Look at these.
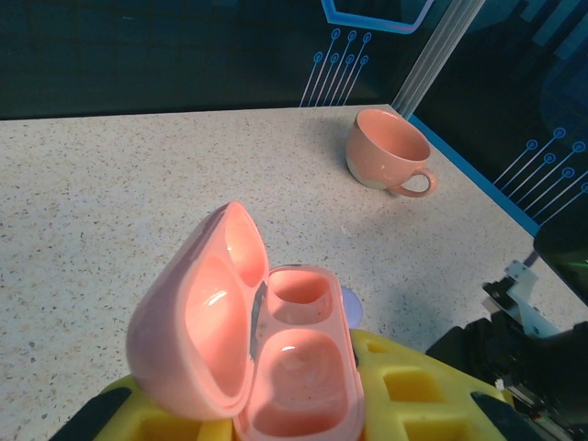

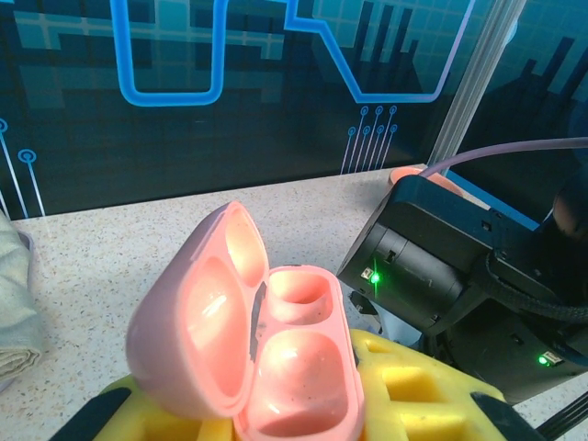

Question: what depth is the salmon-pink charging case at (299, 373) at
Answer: About 6.9 cm from the camera.

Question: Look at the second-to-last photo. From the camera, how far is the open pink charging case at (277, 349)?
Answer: It's 7.5 cm away.

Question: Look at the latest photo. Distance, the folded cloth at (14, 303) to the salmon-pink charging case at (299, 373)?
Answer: They're about 34.6 cm apart.

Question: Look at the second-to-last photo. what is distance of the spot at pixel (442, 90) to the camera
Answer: 72.9 cm from the camera.

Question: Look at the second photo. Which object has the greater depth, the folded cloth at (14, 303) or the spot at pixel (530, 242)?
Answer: The folded cloth at (14, 303) lies farther out.

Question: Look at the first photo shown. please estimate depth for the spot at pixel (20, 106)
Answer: The camera is 38.8 cm from the spot at pixel (20, 106).

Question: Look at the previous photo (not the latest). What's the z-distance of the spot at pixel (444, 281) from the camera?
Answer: It's about 44.5 cm away.

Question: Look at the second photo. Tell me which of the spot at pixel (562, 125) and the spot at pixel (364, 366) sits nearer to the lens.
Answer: The spot at pixel (364, 366) is in front.

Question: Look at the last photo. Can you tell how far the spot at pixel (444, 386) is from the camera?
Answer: 6.4 cm.

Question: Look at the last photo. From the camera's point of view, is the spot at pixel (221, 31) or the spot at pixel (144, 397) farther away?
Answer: The spot at pixel (221, 31) is deeper.

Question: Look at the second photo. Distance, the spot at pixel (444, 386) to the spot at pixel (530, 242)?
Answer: Somewhere around 14.7 cm.

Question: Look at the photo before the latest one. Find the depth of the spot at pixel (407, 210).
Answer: Roughly 52.2 cm.

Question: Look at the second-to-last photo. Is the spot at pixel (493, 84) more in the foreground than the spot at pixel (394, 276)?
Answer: No.

